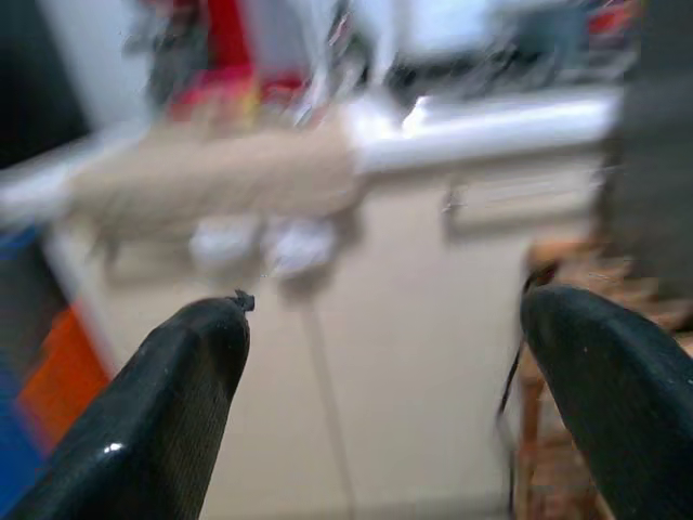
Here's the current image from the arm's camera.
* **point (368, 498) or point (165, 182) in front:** Point (165, 182)
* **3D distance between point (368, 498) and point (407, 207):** 0.543 m
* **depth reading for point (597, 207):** 0.508 m
